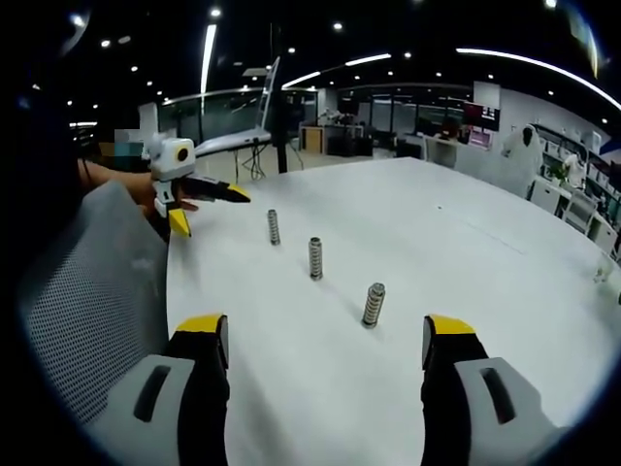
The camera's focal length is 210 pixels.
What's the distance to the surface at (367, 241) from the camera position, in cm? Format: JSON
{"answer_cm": 34.5}
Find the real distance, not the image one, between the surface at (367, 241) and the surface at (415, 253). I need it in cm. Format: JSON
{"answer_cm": 8.6}
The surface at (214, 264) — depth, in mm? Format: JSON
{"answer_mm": 291}
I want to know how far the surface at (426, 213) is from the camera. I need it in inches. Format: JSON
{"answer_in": 17.5}
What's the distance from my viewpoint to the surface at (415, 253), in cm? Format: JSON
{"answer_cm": 30.7}
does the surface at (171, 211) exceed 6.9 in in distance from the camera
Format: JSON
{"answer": true}
